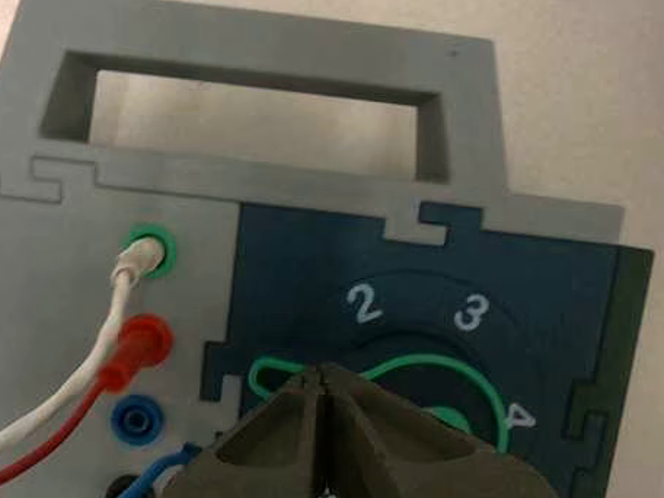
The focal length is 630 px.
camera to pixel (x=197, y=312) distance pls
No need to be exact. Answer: About 16 centimeters.
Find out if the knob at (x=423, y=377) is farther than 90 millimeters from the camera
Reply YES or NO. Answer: YES.
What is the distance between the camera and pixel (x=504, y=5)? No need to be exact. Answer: About 25 centimeters.
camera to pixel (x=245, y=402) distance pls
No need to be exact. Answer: About 17 centimeters.
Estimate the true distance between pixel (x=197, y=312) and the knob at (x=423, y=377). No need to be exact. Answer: About 6 centimeters.
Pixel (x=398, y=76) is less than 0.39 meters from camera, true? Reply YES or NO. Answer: YES.
